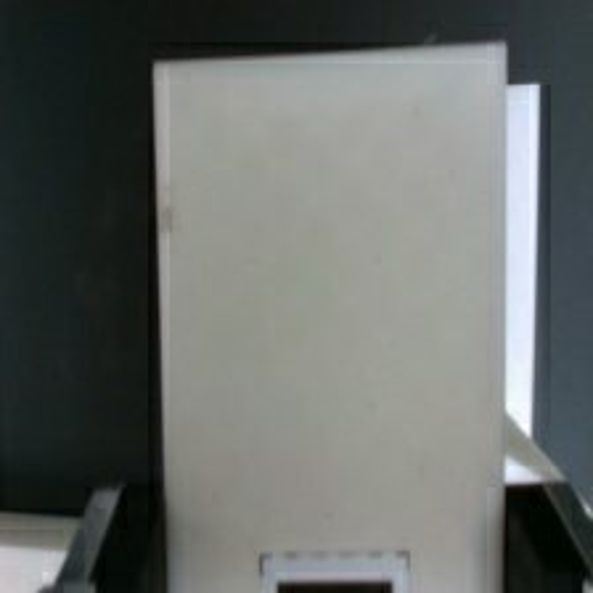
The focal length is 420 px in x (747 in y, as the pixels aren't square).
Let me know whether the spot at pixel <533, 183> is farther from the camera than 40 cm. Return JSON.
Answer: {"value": false}
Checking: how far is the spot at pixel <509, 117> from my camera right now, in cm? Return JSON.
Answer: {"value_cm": 22.1}
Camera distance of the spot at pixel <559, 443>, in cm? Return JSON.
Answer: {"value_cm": 25.6}
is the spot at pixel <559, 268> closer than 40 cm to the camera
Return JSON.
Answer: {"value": true}
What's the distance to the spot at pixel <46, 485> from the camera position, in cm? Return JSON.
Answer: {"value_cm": 28.4}
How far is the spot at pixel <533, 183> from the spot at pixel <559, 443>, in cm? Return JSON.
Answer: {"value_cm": 9.7}
